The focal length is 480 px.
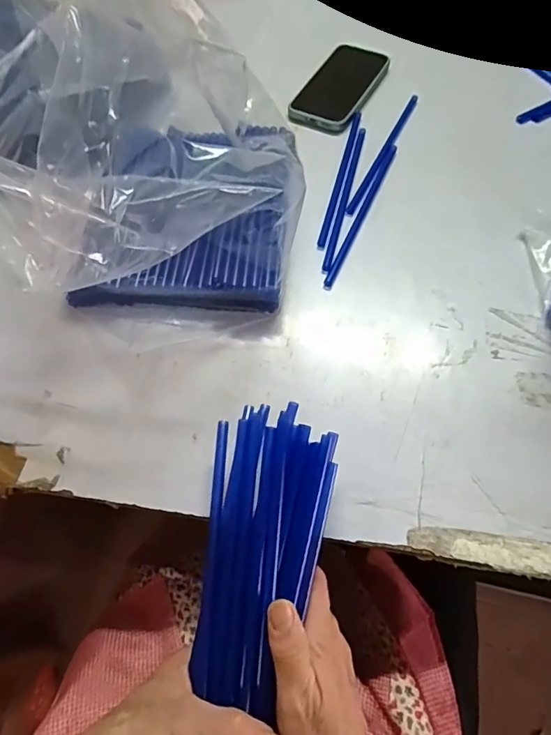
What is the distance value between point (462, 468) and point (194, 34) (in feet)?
1.361

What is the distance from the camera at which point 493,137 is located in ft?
1.862

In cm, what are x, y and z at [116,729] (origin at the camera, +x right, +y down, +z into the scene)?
(-8.3, 18.9, 24.9)

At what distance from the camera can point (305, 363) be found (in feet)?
1.413

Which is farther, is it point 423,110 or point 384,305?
point 423,110

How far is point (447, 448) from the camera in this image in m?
0.390

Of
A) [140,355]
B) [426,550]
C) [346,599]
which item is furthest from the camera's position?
[346,599]

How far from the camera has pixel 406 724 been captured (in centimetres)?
38.4

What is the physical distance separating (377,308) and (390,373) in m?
0.071

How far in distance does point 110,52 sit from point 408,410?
414 millimetres

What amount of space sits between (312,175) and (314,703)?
0.490m

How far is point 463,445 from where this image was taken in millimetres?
390

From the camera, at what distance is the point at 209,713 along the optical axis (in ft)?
0.839

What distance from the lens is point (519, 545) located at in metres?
0.350

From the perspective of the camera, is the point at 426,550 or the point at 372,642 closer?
the point at 426,550

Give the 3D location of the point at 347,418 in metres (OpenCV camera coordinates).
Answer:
(0.061, 0.043, 0.403)

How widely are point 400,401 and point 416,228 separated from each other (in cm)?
20.7

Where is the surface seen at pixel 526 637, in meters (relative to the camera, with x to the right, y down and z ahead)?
(0.514, 0.552, 0.975)

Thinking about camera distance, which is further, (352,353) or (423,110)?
(423,110)

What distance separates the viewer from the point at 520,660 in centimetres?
96.7

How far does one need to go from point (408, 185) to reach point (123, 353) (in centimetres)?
36.0

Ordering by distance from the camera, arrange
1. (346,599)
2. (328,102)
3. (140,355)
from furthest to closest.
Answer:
(328,102)
(346,599)
(140,355)

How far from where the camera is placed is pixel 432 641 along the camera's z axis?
41.4 centimetres
